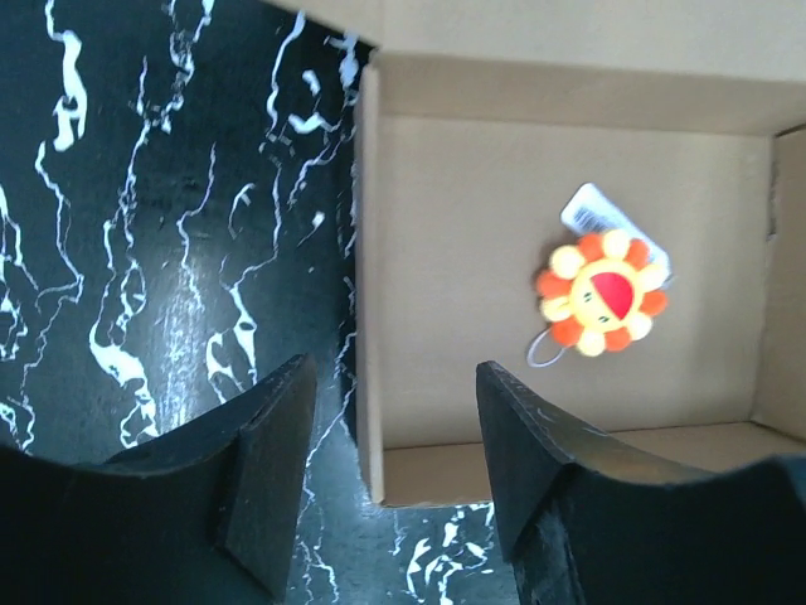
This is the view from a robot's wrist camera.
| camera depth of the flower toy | 26 cm |
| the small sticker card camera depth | 28 cm |
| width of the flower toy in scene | 7 cm |
